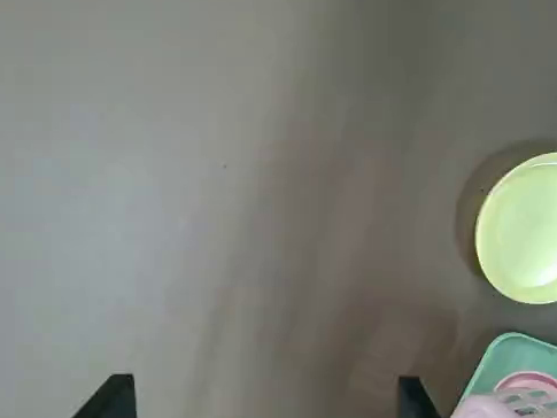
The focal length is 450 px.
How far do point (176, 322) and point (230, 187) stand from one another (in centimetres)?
17.2

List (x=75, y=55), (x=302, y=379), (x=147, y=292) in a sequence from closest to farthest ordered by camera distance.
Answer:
(x=75, y=55) < (x=147, y=292) < (x=302, y=379)

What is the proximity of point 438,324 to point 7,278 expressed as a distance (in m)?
0.510

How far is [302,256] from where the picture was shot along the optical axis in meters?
0.519

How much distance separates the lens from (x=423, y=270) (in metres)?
0.533

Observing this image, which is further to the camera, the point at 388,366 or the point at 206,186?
the point at 388,366

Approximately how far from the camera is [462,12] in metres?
0.488

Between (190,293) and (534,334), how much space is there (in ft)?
1.459

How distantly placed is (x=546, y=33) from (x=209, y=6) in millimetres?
370

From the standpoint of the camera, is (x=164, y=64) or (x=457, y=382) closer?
(x=164, y=64)

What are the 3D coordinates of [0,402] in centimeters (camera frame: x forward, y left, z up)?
(52.3, 33.1, -23.1)

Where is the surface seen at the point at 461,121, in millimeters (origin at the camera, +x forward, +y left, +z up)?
(507, -208, 100)

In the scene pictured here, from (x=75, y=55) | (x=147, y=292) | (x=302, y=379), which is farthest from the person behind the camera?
(x=302, y=379)

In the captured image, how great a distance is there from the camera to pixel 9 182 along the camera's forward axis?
482mm

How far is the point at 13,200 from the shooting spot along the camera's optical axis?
48.5 cm

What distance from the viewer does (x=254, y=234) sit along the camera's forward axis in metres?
0.511

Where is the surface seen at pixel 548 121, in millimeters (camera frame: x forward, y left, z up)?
(514, -315, 103)

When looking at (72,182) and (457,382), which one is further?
(457,382)

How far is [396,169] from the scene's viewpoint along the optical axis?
51.1 centimetres

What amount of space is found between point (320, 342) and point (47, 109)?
0.401 m

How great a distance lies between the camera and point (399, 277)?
1.747 feet

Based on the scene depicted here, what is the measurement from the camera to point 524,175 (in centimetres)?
51.7

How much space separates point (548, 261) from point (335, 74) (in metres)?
0.349
